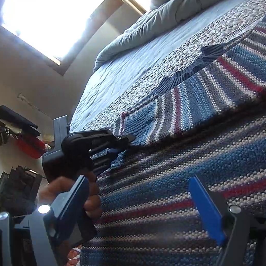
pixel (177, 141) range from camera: 215 millimeters.
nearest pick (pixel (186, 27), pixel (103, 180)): Pixel (103, 180).
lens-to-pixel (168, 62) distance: 434 millimeters.
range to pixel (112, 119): 532 millimeters.
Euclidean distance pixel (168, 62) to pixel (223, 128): 340 millimeters.
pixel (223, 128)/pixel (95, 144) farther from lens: Pixel (95, 144).
